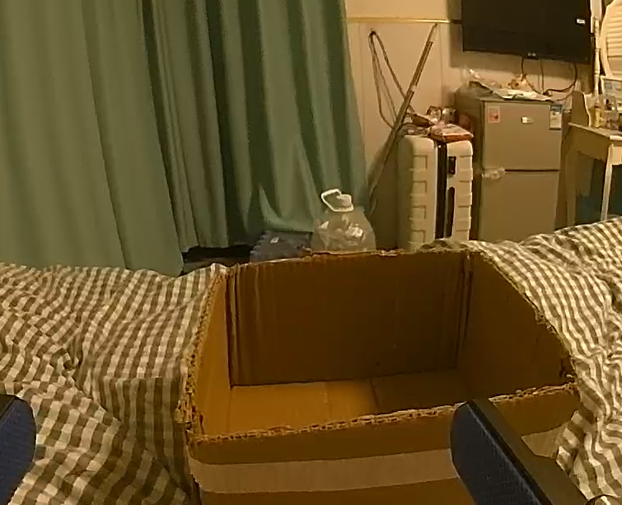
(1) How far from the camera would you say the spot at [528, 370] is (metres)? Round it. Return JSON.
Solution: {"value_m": 0.39}
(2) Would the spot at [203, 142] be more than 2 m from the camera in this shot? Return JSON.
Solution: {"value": true}
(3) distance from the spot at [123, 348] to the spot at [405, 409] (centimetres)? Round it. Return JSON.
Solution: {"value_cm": 34}
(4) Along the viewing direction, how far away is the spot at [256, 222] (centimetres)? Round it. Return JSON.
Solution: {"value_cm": 242}
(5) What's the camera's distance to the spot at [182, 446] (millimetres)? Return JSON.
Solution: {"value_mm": 436}
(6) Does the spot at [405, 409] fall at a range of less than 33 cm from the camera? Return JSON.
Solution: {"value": false}
